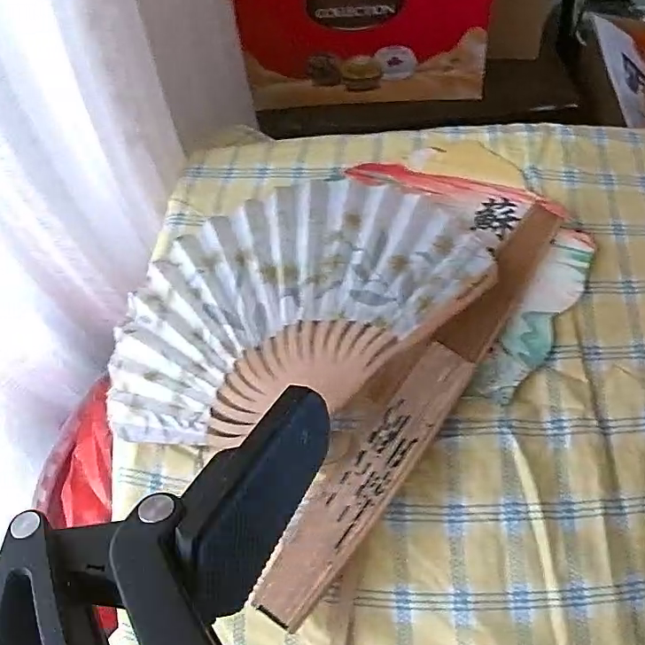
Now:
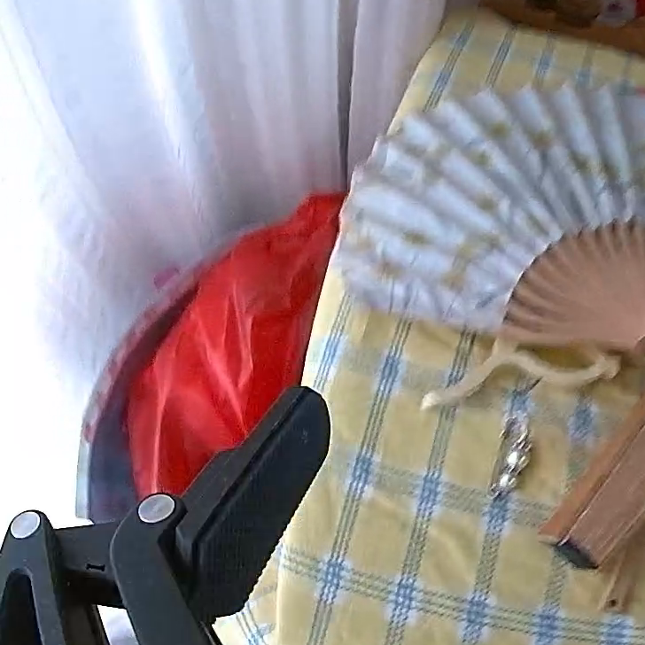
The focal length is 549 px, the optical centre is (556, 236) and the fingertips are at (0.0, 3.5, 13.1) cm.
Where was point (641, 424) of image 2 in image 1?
[314, 506]
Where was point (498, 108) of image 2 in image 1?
[213, 237]
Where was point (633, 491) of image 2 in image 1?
[309, 565]
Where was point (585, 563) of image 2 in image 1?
[279, 624]
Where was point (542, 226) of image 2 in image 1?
[231, 345]
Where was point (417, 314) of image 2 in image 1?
[154, 440]
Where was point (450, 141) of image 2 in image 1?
[176, 281]
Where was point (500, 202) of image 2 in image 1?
[204, 330]
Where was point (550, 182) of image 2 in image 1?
[243, 299]
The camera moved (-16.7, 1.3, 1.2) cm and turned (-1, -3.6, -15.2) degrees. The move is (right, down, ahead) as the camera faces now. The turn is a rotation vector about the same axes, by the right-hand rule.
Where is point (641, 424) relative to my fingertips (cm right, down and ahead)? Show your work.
In image 1: (314, 506)
Lens distortion: too large to triangulate
Depth ≈ 21.7 cm
Right of the camera ≈ 3.5 cm
Down from the camera ≈ 7.9 cm
From the fingertips = (right, down, depth) − fingertips = (3.5, 7.9, 21.7) − (0.0, 3.5, 13.1) = (3.5, 4.4, 8.6) cm
If I closed now, would that point be between the fingertips? no
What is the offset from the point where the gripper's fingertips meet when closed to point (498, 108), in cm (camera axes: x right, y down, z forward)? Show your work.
In image 1: (213, 237)
Lens distortion: too large to triangulate
Depth ≈ 31.9 cm
Right of the camera ≈ -3.4 cm
Down from the camera ≈ -7.6 cm
From the fingertips = (right, down, depth) − fingertips = (-3.4, -7.6, 31.9) − (0.0, 3.5, 13.1) = (-3.4, -11.1, 18.8) cm
If I closed now, would that point be between the fingertips? no
